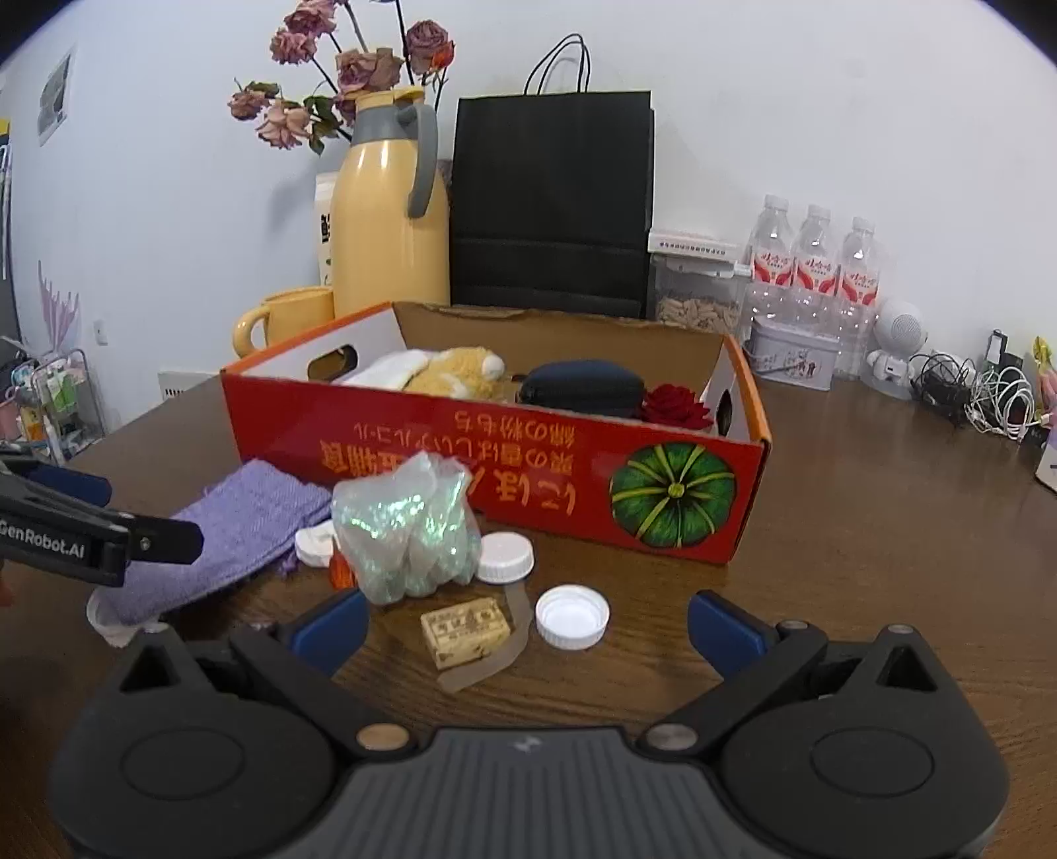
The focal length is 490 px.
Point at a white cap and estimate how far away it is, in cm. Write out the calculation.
Pixel: (570, 612)
Endpoints: (536, 617), (608, 617)
Apparent span = 608 - 536 = 72 px
True span ≈ 3.0 cm
Distance = focal length × true span / apparent span = 490 × 3.0 / 72 = 20.4 cm
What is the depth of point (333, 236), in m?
0.474
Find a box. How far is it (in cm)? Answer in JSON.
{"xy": [633, 484], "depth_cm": 22.3}
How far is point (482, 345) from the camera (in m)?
0.452
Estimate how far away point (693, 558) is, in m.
0.234
